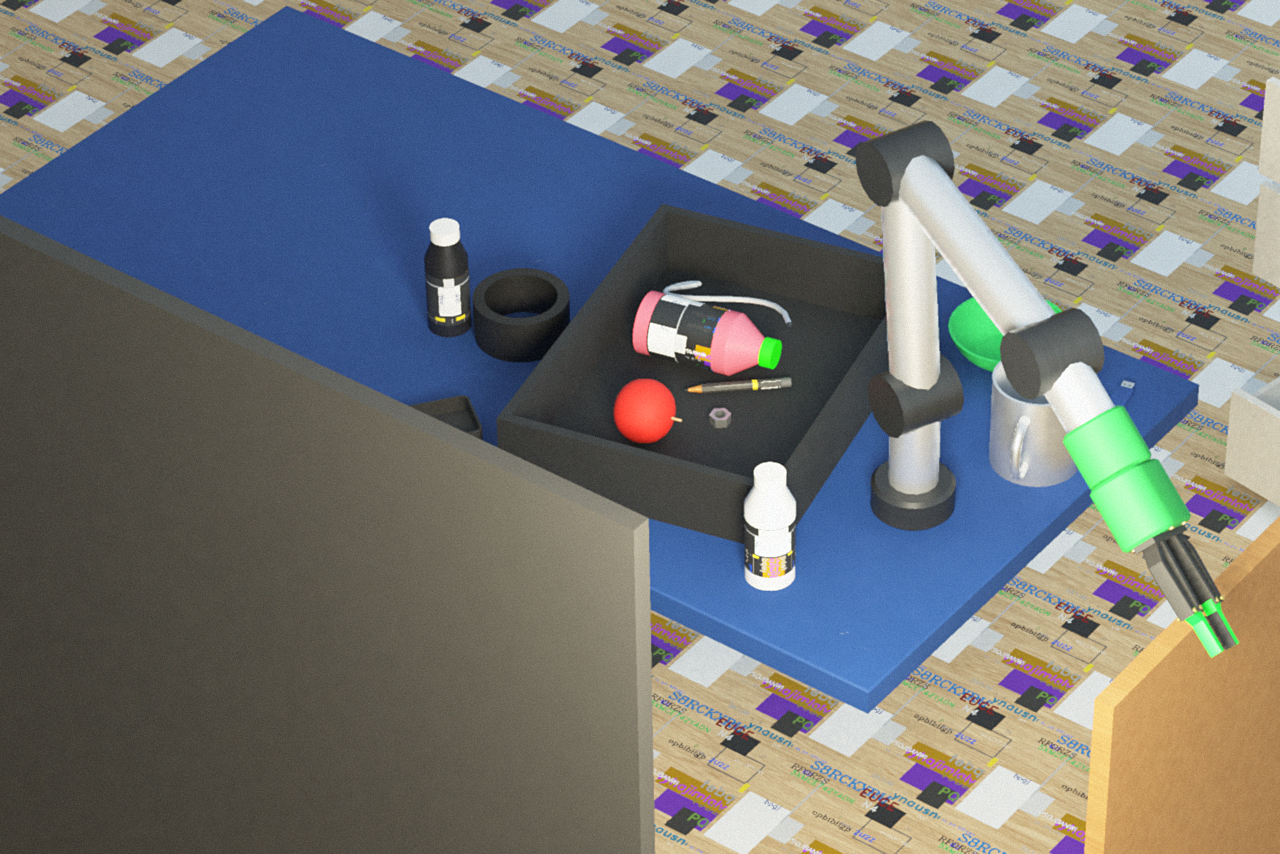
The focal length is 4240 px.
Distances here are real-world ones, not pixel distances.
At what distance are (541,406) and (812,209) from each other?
1952 millimetres

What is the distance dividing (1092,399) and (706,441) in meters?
0.61

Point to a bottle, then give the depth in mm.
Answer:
[447, 281], 4345 mm

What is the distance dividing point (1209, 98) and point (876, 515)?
2361 mm

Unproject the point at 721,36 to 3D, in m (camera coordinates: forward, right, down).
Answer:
(6.499, 0.125, -0.599)

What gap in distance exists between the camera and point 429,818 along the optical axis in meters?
3.84

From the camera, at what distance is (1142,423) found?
4255 mm

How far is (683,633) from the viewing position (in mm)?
5390

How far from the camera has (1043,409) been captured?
4118 millimetres

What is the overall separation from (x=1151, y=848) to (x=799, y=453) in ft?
1.70

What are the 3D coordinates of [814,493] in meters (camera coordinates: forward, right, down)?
(4.165, 0.172, 0.065)

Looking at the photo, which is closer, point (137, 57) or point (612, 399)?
point (612, 399)

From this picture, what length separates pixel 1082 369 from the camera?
373.7 cm

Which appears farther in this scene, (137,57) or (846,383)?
(137,57)

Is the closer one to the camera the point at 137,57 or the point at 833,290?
the point at 833,290

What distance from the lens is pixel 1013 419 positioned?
413.7 centimetres

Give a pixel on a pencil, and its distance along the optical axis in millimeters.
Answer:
[742,385], 4298 millimeters

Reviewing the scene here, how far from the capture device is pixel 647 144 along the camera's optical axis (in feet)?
20.57

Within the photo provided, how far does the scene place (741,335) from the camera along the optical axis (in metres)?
4.29
